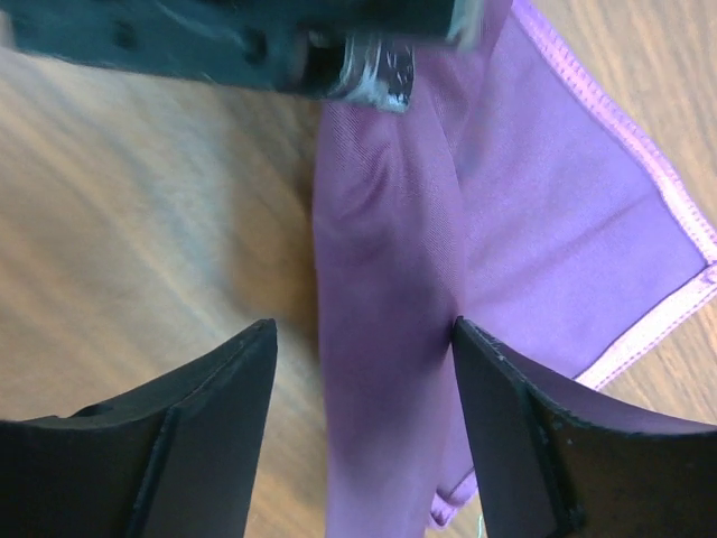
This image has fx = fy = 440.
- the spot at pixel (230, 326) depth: 173 mm
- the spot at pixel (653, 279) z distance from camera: 186 mm
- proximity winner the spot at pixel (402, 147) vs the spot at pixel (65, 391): The spot at pixel (402, 147)
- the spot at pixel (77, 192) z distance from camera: 149 mm
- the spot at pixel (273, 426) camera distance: 192 mm
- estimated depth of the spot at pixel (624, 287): 186 mm
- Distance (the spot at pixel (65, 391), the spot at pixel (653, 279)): 248 mm
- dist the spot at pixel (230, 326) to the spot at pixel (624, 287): 164 mm
